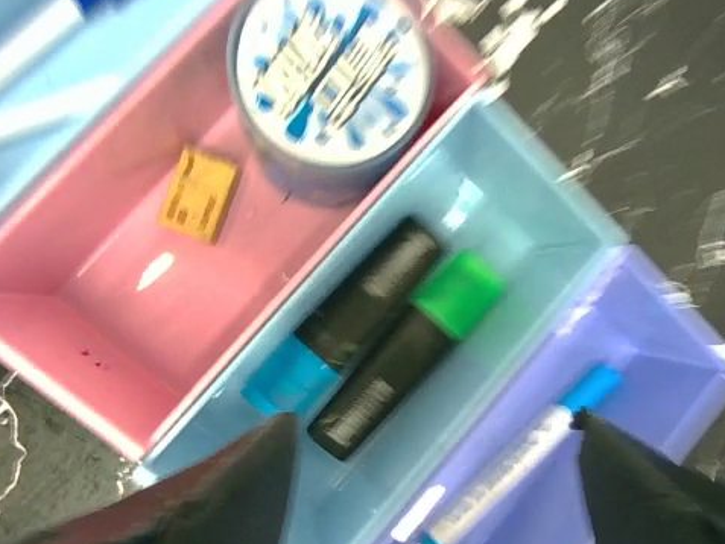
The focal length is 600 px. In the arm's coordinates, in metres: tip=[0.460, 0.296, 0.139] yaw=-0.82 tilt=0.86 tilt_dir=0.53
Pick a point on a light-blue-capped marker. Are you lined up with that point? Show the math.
Light-blue-capped marker: at (345, 322)
Spot straight below the gripper: (375, 388)
Gap right in the image ≈ -0.012 m
Gap up in the image ≈ 0.028 m
Image right, in the arm's axes = (cos(yaw), sin(yaw)) = (cos(-0.82), sin(-0.82)) = (0.682, -0.731)
Image up, in the arm's axes = (-sin(yaw), cos(yaw)) = (0.731, 0.682)
Move = gap right × image right + gap up × image up = -0.012 × (0.682, -0.731) + 0.028 × (0.731, 0.682) = (0.012, 0.028) m
Goal = tip + move = (0.460, 0.296) + (0.012, 0.028) = (0.472, 0.324) m
Distance to move = √(0.012² + 0.028²) = 0.030 m
Lined up (within 0.02 m)? 0.030 ≥ 0.02, so no
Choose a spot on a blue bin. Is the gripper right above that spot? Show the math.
Blue bin: at (534, 208)
Spot straight below the gripper: (375, 388)
Gap right in the image ≈ 0.062 m
Gap up in the image ≈ 0.074 m
Image right, in the arm's axes = (cos(yaw), sin(yaw)) = (cos(-0.82), sin(-0.82)) = (0.682, -0.731)
Image up, in the arm's axes = (-sin(yaw), cos(yaw)) = (0.731, 0.682)
Move = gap right × image right + gap up × image up = 0.062 × (0.682, -0.731) + 0.074 × (0.731, 0.682) = (0.096, 0.005) m
Goal = tip + move = (0.460, 0.296) + (0.096, 0.005) = (0.556, 0.301) m
Distance to move = √(0.096² + 0.005²) = 0.096 m
Lined up (within 0.02 m)? 0.096 ≥ 0.02, so no
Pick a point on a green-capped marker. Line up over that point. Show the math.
Green-capped marker: at (405, 353)
Spot straight below the gripper: (375, 388)
Gap right in the image ≈ 0.012 m
Gap up in the image ≈ 0.015 m
Image right, in the arm's axes = (cos(yaw), sin(yaw)) = (cos(-0.82), sin(-0.82)) = (0.682, -0.731)
Image up, in the arm's axes = (-sin(yaw), cos(yaw)) = (0.731, 0.682)
Move = gap right × image right + gap up × image up = 0.012 × (0.682, -0.731) + 0.015 × (0.731, 0.682) = (0.019, 0.001) m
Goal = tip + move = (0.460, 0.296) + (0.019, 0.001) = (0.479, 0.297) m
Distance to move = √(0.019² + 0.001²) = 0.019 m
Lined up before moving (within 0.02 m)? 0.019 < 0.02, so yes
